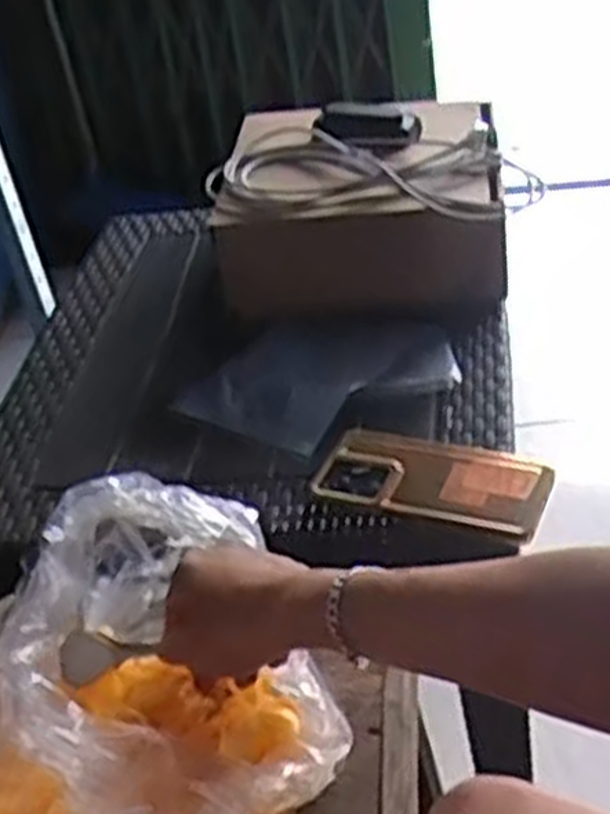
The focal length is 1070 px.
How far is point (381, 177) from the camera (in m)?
0.992
